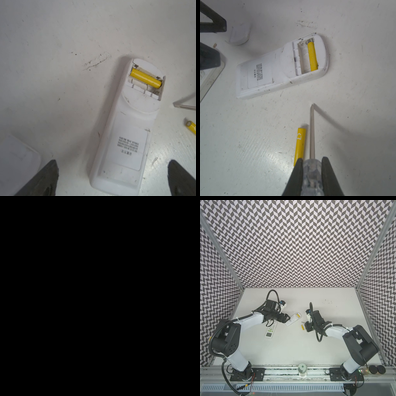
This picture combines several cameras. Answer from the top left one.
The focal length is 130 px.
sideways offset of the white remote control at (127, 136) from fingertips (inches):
right by 0.8
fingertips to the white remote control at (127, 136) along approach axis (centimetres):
4.8
